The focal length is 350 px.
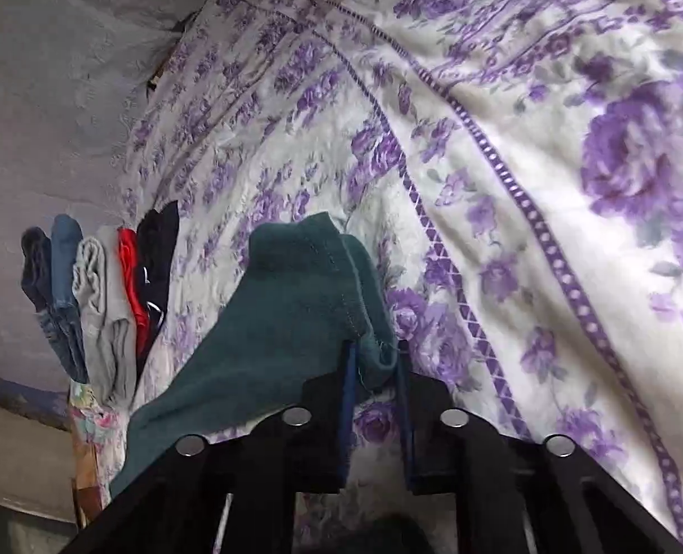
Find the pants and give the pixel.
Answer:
(289,331)

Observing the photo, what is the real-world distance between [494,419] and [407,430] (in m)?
0.025

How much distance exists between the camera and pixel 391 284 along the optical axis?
0.126 metres

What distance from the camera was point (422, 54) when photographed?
14.8cm

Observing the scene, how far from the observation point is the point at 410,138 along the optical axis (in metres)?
0.139

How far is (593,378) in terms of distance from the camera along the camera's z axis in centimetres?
6.3

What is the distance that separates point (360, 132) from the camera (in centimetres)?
16.9

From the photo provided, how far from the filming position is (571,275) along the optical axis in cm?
7.2

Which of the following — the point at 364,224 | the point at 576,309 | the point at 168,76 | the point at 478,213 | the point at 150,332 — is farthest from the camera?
the point at 168,76

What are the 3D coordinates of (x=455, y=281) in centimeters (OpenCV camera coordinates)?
(3.5, 0.2, 10.4)

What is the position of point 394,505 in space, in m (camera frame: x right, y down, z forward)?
(0.016, 0.076, 0.096)

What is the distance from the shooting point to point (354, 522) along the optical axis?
105 mm

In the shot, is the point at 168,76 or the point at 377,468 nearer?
the point at 377,468

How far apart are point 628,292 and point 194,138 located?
1.638ft

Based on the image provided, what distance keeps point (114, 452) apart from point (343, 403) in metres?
0.700

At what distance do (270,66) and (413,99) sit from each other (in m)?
0.254

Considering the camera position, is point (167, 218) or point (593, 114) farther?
point (167, 218)

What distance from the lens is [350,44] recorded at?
0.208m
